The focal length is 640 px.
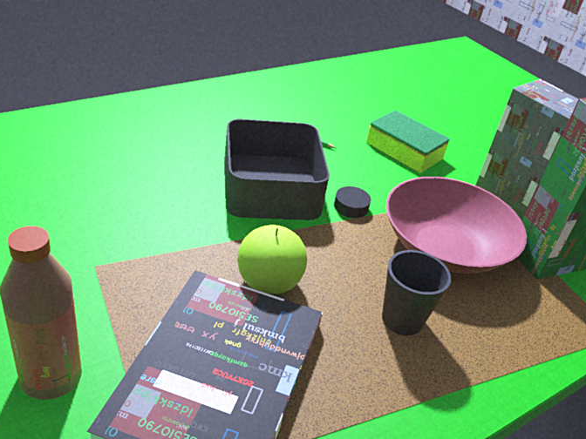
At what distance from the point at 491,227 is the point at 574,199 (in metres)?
0.133

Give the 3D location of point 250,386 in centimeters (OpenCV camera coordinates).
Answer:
(-3.9, 15.6, 59.4)

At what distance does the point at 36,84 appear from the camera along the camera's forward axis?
258.0cm

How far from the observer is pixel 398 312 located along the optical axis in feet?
2.219

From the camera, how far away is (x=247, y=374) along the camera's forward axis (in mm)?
604

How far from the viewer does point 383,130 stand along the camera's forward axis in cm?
97.4

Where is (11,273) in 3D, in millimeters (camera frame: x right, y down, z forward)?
(-222, 43, 502)

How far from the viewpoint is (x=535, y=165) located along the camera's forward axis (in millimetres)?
845

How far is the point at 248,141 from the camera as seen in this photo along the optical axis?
91.7 cm

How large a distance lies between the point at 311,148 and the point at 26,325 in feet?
1.669

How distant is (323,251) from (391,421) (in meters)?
0.243

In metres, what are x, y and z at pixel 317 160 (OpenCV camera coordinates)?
(0.034, -0.082, 0.882)

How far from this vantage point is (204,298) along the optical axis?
26.46 inches

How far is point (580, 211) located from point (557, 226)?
31 millimetres

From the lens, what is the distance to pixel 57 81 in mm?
2625

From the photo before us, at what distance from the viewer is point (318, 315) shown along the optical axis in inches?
26.56

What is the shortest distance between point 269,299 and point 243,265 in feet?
0.150
